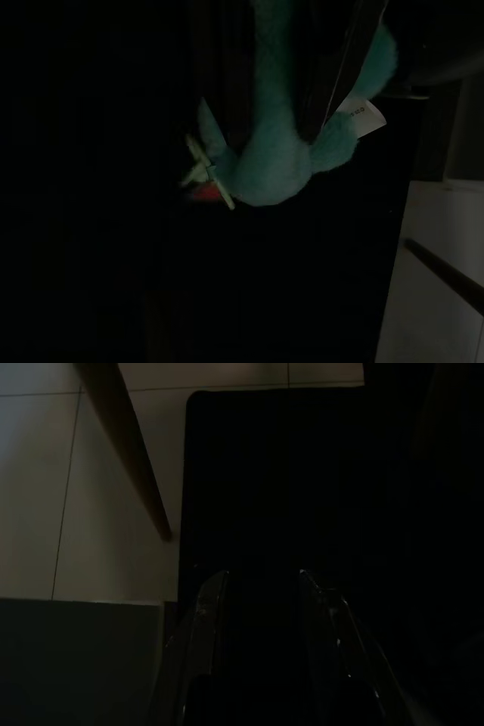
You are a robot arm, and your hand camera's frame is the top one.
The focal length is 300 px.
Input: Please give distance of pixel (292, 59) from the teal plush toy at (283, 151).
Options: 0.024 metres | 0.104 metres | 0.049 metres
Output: 0.024 metres
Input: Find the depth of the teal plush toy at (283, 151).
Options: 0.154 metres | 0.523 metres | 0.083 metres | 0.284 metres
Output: 0.083 metres
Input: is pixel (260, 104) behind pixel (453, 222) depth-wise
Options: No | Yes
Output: No
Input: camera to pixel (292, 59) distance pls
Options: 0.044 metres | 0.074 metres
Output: 0.074 metres
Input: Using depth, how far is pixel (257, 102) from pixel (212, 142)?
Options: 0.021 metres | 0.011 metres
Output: 0.021 metres
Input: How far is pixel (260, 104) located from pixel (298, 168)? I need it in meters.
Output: 0.023 metres.
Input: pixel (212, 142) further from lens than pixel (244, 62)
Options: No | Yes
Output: Yes
